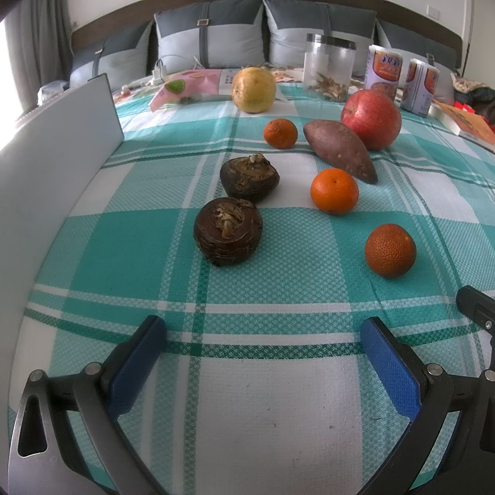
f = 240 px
### Estimate how far from the lens the big red apple is. (in cm)
17.9cm.

### How wide should I open the fingers to get around the brighter mandarin at pixel (334, 190) (cm)?
3.3cm.

### How far does the yellow pear lie from the point of view of this shot (cm)?
23.6cm.

### The teal-and-white plaid bedspread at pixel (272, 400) or the rough-skinned mandarin at pixel (390, 249): which one is farther away from the camera?
The rough-skinned mandarin.

